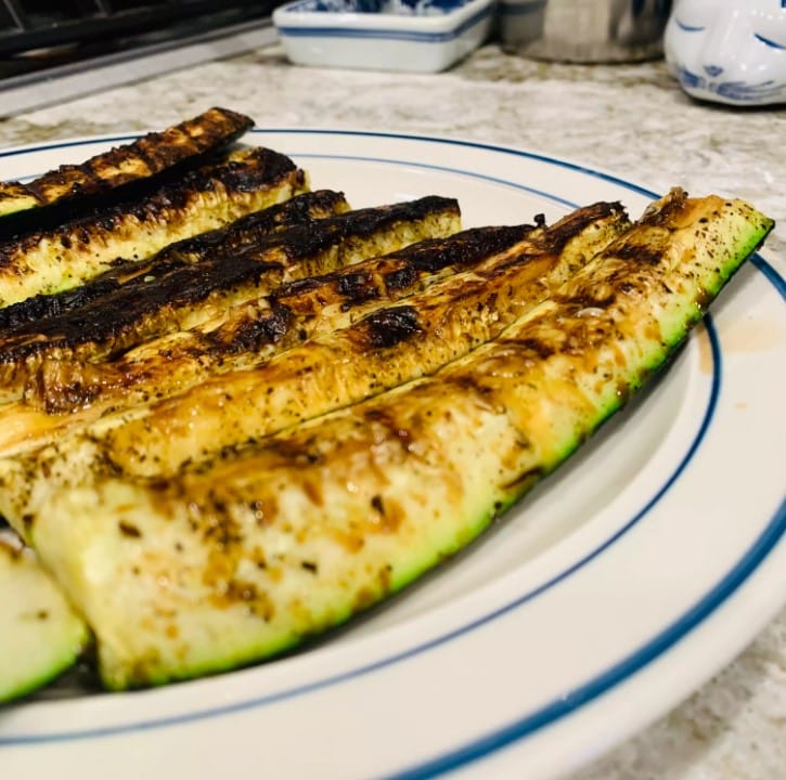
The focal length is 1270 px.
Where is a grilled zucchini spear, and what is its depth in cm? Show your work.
Location: (357, 351)
Opposite edges: (110, 459), (626, 225)
Apparent size = √((626 − 110)² + (459 − 225)²) = 567 px
Real size ≈ 11.5 cm
Distance = focal length × real size / apparent size = 1270 × 11.5 / 567 = 25.8 cm
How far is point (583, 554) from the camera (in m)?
0.225
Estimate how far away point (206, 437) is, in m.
0.244
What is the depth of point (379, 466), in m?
0.230
